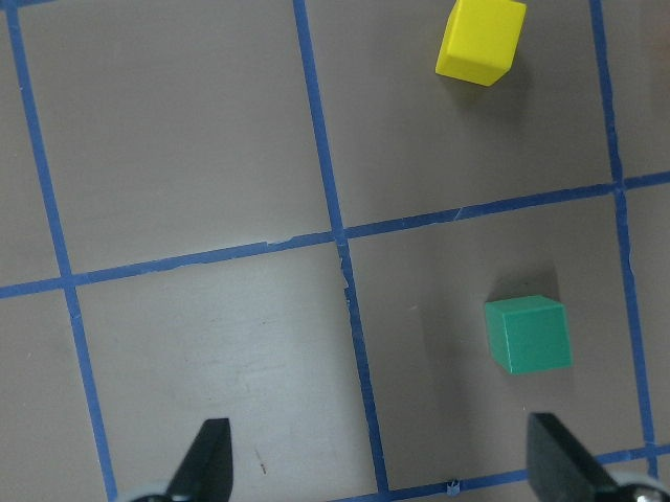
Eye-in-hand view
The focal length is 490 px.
Q1. Give the depth of the spot at (383, 299) relative to the camera. No need to be exact.
A1. 42 centimeters.

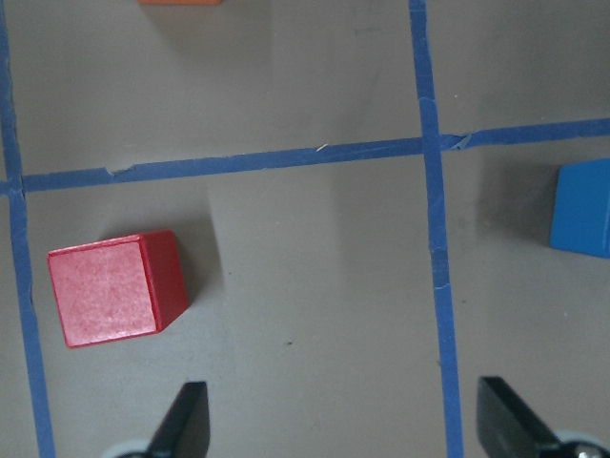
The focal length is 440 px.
Q2. Give the depth of the spot at (335, 73) relative to the camera. No need to be exact.
A2. 25 centimeters.

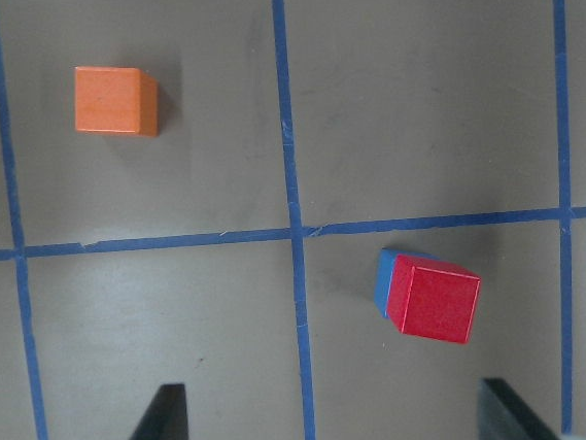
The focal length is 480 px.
Q3. Give the depth of the spot at (140, 299) relative to the camera. No need to be exact.
A3. 43 centimeters.

